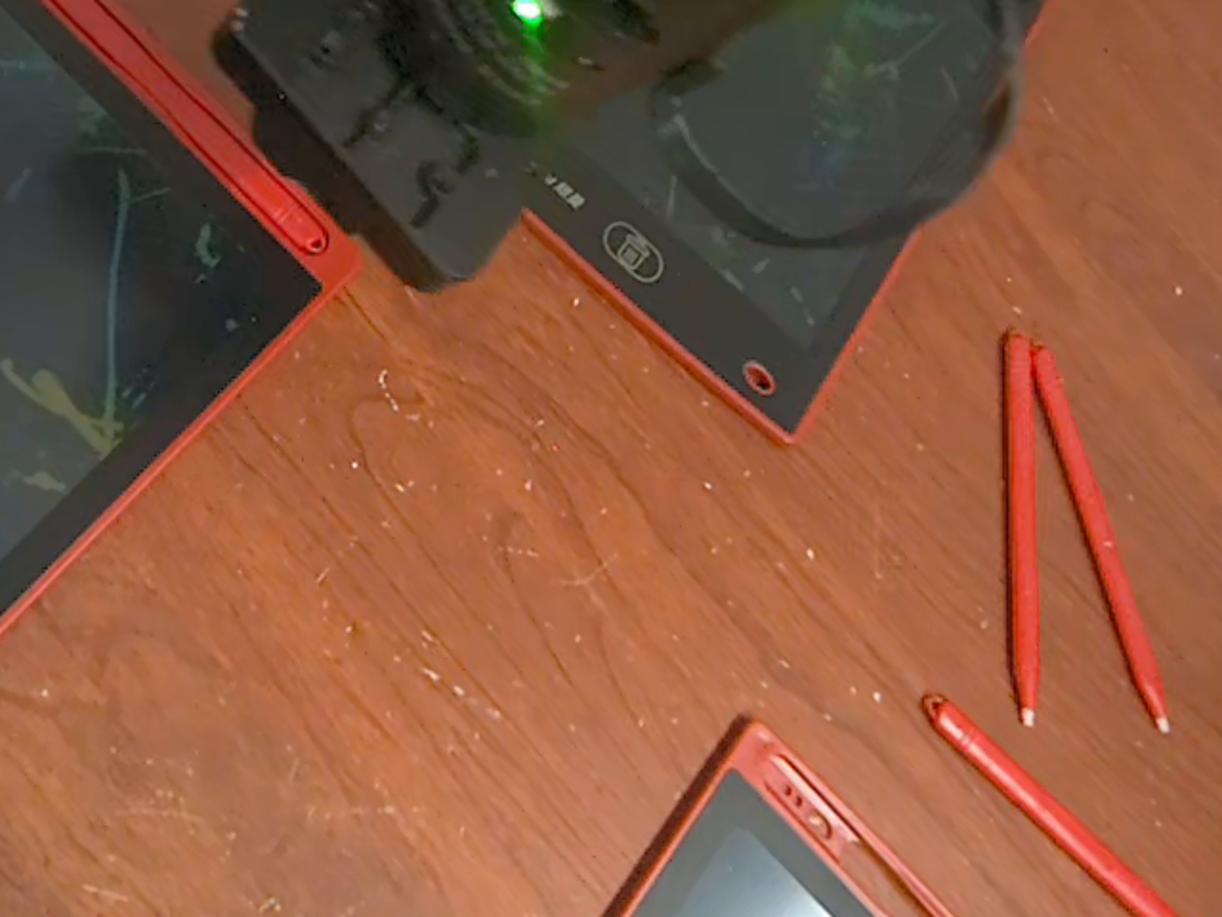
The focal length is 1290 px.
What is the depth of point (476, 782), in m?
0.324
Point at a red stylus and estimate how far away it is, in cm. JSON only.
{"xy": [1026, 598], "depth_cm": 38.5}
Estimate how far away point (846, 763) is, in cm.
35.5
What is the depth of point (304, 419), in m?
0.341
